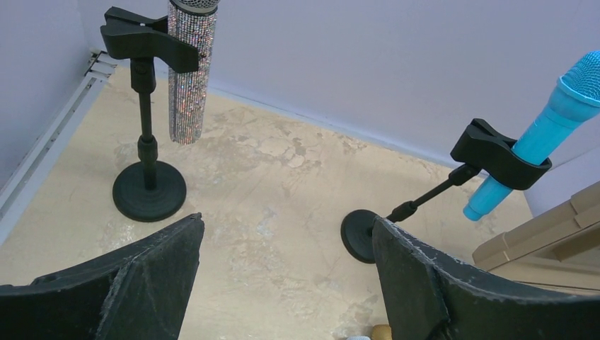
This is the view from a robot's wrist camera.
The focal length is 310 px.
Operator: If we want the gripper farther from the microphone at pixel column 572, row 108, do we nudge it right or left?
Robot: left
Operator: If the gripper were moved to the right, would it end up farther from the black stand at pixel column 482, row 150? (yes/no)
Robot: no
